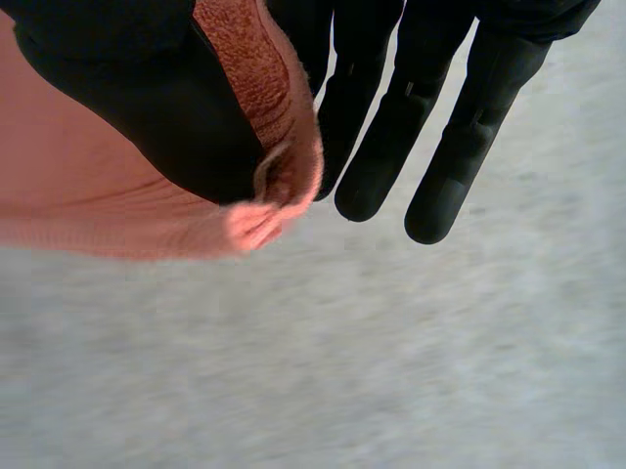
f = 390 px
Question: I'd like to know which is nearer the camera: the spot at 625,106 or the spot at 46,442.
Answer: spot at 46,442

Question: How much distance lies between the spot at 547,137 and the spot at 126,376, point to point? (in mm)
Answer: 766

Question: For this image, determine the depth of the spot at 336,216. (in mm)
Answer: 574

Question: distance from camera to the spot at 473,418? (in mm)
Answer: 647

Question: Relative to the camera, is the spot at 401,404 farther off than the spot at 126,376? Answer yes or no.
Answer: yes

Question: how far apart the spot at 473,418 and the spot at 46,442
(in mm)
Answer: 628

Question: How far from the spot at 336,216 is the spot at 625,106? (in mm)
Answer: 621

